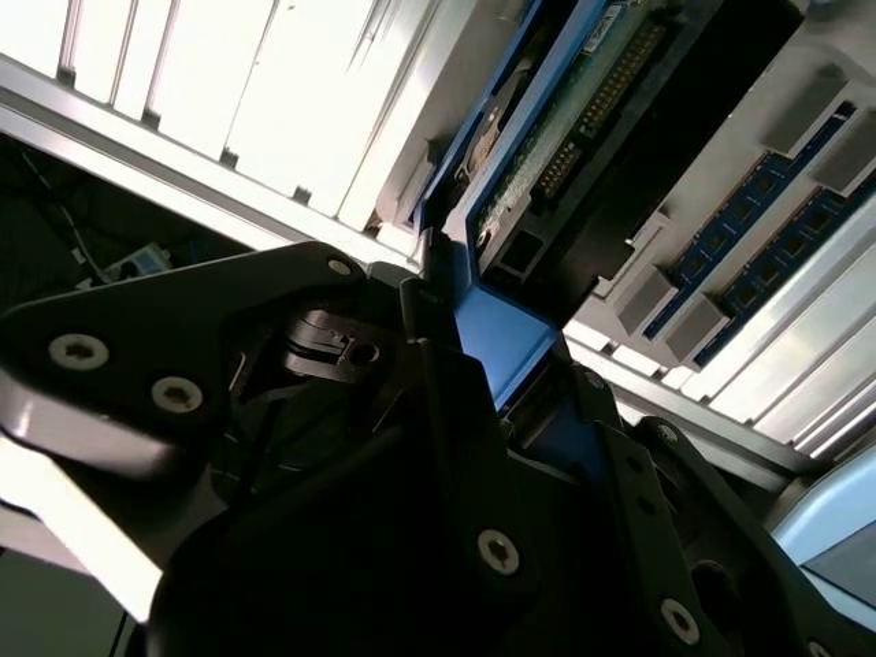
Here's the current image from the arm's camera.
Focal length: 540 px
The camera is 276 mm above the work surface.
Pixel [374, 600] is 239 mm above the work surface.
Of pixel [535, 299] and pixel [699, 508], pixel [535, 299] is lower.
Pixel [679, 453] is 191 mm above the work surface.
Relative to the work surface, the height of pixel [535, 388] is 171 mm.
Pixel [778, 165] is 22 mm above the work surface.
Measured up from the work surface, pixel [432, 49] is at 0 mm.
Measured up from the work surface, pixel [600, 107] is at 159 mm.
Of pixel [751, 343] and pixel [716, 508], pixel [751, 343] is lower.
